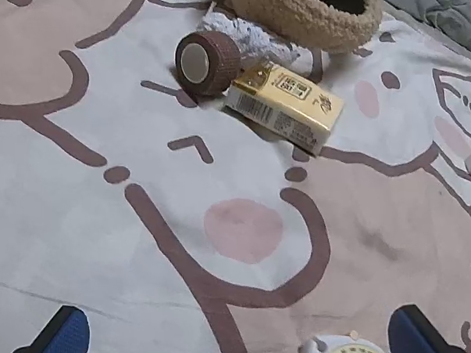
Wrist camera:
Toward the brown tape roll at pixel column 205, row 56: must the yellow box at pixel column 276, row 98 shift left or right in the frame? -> left
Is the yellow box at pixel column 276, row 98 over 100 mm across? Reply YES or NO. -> NO
